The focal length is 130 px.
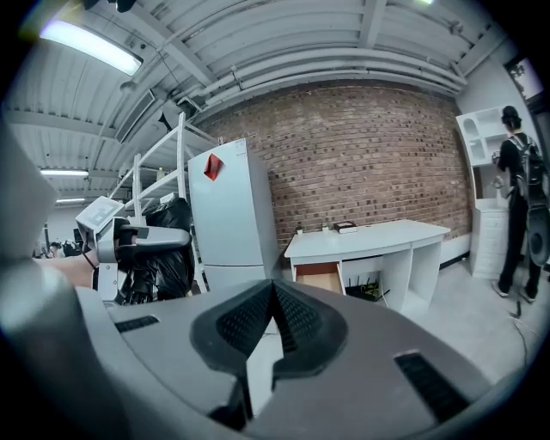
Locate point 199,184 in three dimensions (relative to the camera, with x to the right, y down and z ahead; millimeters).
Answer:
(-559, -242, 863)

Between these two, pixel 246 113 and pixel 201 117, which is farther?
pixel 201 117

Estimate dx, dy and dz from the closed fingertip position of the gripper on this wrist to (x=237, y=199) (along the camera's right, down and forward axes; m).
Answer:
(-0.237, -0.164, 0.699)

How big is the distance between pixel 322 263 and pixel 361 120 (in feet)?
5.023

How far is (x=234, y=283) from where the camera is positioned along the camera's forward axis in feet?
2.854

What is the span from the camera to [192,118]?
138.6 cm

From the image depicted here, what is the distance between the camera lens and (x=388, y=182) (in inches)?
42.77

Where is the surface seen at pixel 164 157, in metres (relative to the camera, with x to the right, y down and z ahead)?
(-1.320, -0.706, 1.183)

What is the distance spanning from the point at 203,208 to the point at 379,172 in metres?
1.667

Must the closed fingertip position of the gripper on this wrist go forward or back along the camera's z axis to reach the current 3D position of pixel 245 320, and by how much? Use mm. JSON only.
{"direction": "back", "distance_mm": 37}

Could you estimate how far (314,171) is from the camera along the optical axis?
126.6cm

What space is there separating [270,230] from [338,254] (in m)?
0.581

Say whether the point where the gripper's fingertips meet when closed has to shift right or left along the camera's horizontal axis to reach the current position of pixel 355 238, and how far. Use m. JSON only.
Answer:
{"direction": "right", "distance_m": 0.588}

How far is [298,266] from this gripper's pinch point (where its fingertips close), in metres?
0.830

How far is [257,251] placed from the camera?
0.808 m

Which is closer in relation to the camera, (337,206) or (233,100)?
(337,206)

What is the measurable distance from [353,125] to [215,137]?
171.2 cm

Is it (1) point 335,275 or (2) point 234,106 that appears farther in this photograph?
(2) point 234,106

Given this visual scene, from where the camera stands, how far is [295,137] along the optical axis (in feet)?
4.193

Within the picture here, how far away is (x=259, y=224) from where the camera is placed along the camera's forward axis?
2.828 ft

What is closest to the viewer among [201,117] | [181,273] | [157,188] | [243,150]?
[181,273]

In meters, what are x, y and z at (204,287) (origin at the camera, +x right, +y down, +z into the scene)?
(-0.588, 0.583, 0.924)

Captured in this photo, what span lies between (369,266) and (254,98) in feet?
7.849

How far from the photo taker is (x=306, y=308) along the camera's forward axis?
6.7 centimetres

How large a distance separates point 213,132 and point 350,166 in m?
1.777

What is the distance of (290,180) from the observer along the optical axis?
1.334m

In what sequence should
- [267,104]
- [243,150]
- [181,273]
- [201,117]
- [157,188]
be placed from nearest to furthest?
[181,273]
[243,150]
[157,188]
[267,104]
[201,117]
